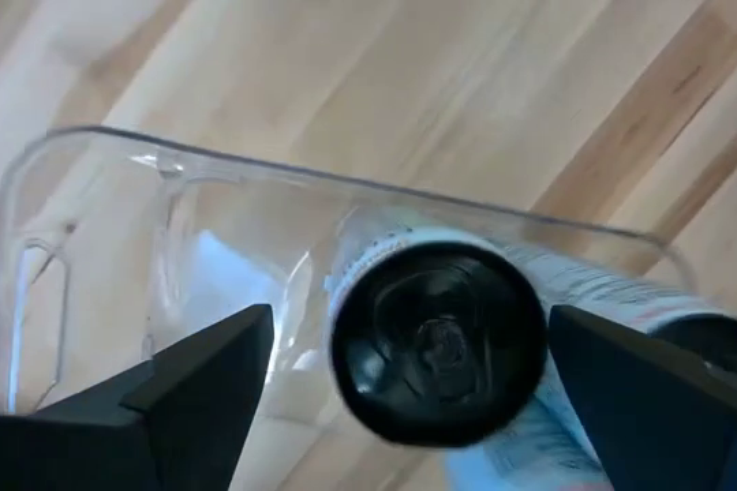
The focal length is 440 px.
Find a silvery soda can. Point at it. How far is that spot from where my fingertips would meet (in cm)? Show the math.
Where the fingertips would meet: at (418, 327), depth ≈ 11.0 cm
Silvery soda can: at (438, 326), depth ≈ 11.1 cm
Ahead = object depth − fingertip depth = 11.1 − 11.0 = 0.1 cm
Right of the fingertips ≈ 0.5 cm
Down from the fingertips ≈ 0.0 cm
Straight-line distance = √(ahead² + right² + down²) = √(0.1² + 0.5² + 0.0²) = 0.5 cm
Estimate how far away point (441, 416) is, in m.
0.109
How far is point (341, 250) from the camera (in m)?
0.261
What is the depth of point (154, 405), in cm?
5.9
